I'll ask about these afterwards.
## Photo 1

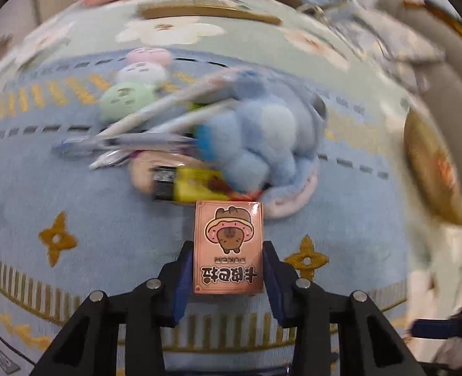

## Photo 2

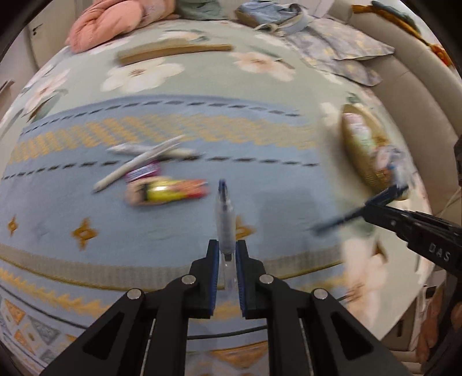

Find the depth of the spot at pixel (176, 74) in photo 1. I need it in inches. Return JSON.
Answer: {"value_in": 8.5}
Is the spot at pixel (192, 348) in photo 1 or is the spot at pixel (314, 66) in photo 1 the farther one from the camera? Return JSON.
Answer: {"value": "spot at pixel (314, 66) in photo 1"}
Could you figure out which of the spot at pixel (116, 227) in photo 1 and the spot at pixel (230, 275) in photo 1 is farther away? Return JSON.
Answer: {"value": "spot at pixel (116, 227) in photo 1"}
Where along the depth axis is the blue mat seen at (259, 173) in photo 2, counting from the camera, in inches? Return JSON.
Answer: {"value_in": 10.2}
